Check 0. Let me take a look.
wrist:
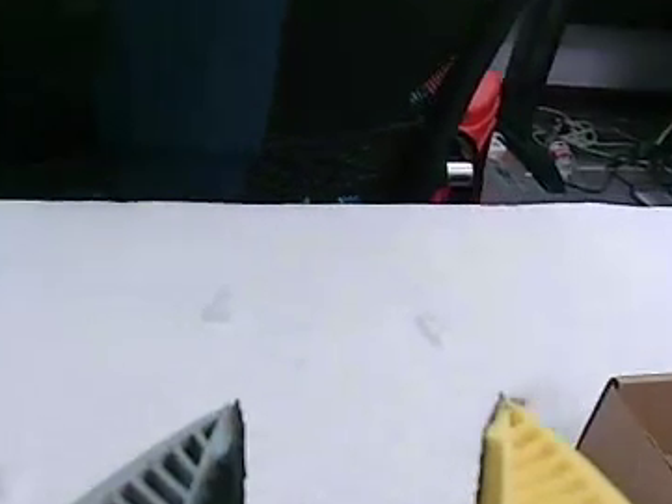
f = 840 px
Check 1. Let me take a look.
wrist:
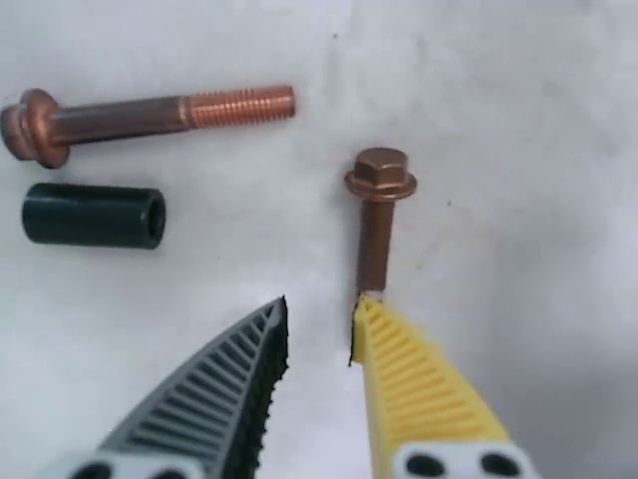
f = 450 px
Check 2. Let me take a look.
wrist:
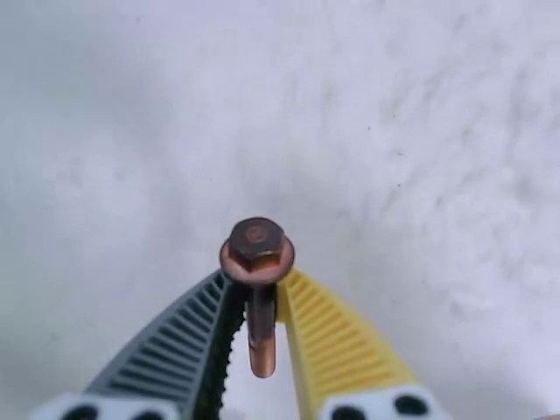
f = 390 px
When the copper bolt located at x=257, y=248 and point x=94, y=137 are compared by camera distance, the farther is point x=94, y=137.
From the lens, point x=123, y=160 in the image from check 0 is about 62.3cm away.
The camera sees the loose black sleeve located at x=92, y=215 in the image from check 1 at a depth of 13.2cm.
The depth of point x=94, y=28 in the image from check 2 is 16.2cm.
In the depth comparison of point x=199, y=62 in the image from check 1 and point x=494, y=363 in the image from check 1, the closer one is point x=199, y=62 in the image from check 1.
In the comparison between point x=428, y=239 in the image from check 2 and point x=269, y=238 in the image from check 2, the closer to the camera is point x=269, y=238 in the image from check 2.
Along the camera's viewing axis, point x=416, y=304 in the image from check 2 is 22.0cm out.
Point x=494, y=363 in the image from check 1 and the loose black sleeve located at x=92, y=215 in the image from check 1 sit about 14.5cm from each other.
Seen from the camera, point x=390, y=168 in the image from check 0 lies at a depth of 91.5cm.
